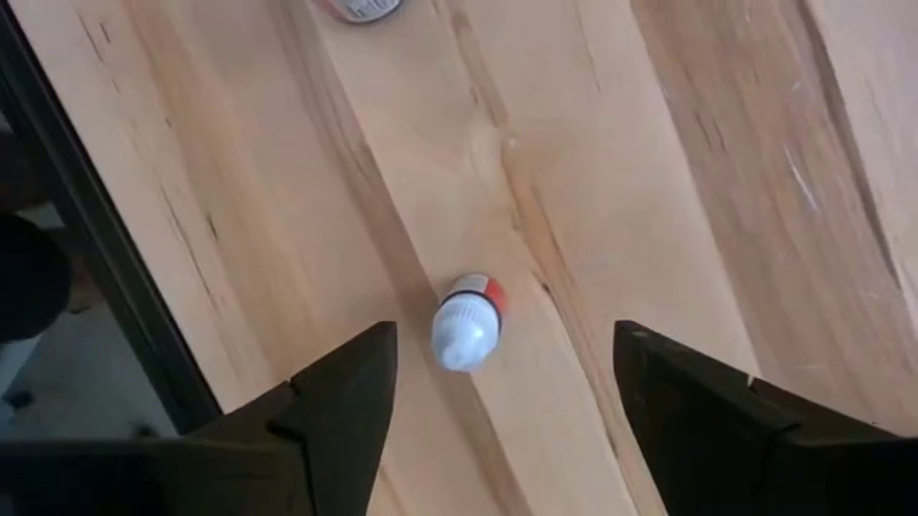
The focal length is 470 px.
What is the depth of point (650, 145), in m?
0.14
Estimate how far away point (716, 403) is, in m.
0.07
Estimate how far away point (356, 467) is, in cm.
7.7
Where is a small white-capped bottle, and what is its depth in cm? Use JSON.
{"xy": [466, 320], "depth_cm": 11.5}
